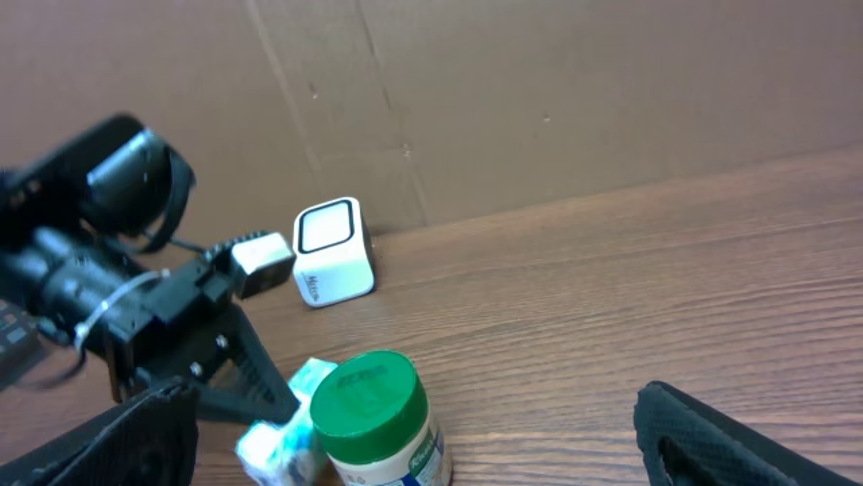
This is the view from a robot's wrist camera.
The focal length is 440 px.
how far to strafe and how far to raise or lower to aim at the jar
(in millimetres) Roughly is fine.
26 to the left and 113 down
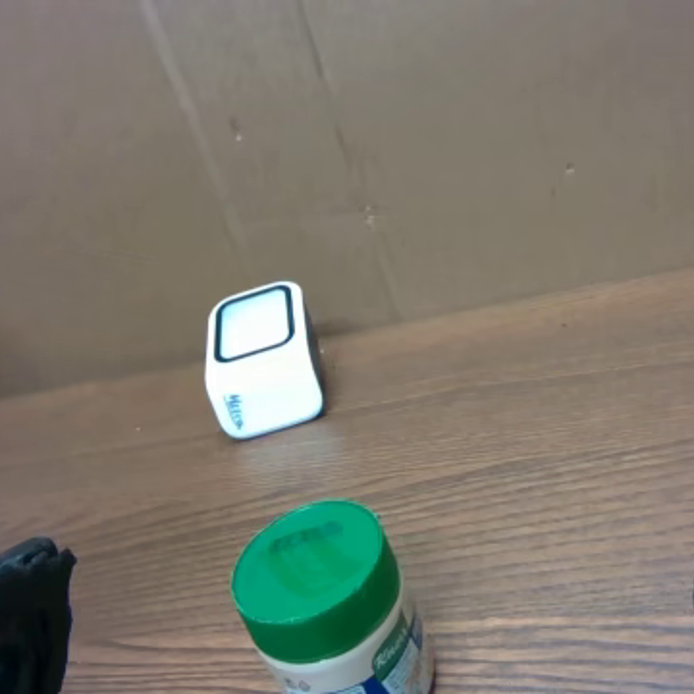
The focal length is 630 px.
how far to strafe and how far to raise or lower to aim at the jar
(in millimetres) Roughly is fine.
30 to the left and 112 down
